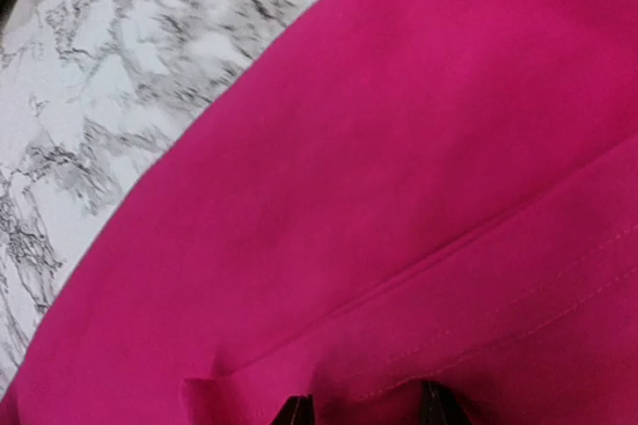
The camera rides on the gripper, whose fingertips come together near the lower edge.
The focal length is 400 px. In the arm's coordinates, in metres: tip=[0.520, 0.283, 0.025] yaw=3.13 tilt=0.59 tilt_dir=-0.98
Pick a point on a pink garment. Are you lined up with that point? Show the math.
Pink garment: at (467, 184)
Spot straight below the gripper: (366, 412)
Gap right in the image ≈ 0.024 m
Gap up in the image ≈ 0.058 m
Image right, in the arm's axes = (cos(yaw), sin(yaw)) = (cos(3.13), sin(3.13)) = (-1.000, 0.012)
Image up, in the arm's axes = (-sin(yaw), cos(yaw)) = (-0.012, -1.000)
Move = gap right * image right + gap up * image up = 0.024 * (-1.000, 0.012) + 0.058 * (-0.012, -1.000) = (-0.025, -0.058) m
Target = tip + move = (0.520, 0.283) + (-0.025, -0.058) = (0.495, 0.225) m
Distance to move = sqrt((-0.025)^2 + (-0.058)^2) = 0.063 m
Lined up (within 0.02 m)? 0.063 >= 0.02, so no
